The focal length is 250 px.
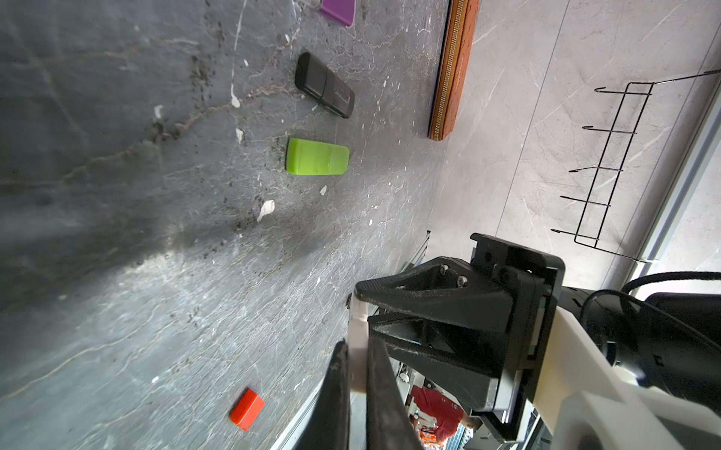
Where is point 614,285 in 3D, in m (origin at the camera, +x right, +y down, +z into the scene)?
(0.615, 0.159, 0.607)

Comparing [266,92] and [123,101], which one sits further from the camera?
[266,92]

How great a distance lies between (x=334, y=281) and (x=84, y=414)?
162mm

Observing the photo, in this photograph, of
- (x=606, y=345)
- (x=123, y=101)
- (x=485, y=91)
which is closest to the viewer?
(x=123, y=101)

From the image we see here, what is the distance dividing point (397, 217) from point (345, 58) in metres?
0.248

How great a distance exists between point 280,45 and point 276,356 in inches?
6.92

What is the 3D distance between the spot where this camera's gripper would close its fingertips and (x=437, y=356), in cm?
5.9

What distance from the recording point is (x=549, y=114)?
610mm

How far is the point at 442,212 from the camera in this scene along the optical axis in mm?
765

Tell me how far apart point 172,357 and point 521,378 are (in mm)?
172

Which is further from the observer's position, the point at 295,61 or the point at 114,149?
the point at 295,61

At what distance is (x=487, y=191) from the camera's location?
702mm

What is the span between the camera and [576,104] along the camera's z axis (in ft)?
1.912

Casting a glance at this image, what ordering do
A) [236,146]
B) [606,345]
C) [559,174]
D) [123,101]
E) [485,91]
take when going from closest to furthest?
[123,101], [236,146], [606,345], [559,174], [485,91]

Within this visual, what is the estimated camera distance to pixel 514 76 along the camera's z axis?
63.0 cm

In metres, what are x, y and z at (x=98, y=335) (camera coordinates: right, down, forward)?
(-0.082, 0.036, 0.079)

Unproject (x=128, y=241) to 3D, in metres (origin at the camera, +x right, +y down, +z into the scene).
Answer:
(-0.073, 0.008, 0.080)

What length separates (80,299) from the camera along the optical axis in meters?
0.073

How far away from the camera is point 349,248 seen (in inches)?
9.62

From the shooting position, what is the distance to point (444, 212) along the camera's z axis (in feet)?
2.502

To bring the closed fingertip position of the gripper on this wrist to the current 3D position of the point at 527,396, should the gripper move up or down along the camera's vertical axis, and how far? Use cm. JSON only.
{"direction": "down", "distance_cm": 4.1}

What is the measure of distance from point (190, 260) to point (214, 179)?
32 mm

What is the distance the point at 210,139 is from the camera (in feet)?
0.313

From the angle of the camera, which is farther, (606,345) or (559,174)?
(559,174)

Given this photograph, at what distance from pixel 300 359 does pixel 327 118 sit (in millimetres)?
178

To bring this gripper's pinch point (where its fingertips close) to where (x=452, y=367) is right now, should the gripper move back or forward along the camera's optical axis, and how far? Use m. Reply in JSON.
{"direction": "forward", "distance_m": 0.036}

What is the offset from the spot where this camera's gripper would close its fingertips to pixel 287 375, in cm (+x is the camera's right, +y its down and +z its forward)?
(-5.6, 6.6, 10.1)
